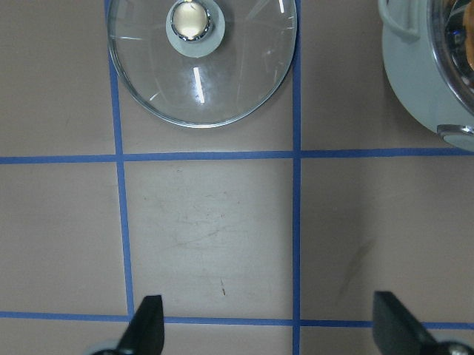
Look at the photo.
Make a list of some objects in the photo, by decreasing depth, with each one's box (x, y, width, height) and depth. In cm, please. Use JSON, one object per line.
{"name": "clear glass lid", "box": [107, 0, 190, 127], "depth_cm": 43.9}
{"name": "white pot", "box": [378, 0, 96, 152], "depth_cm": 32.6}

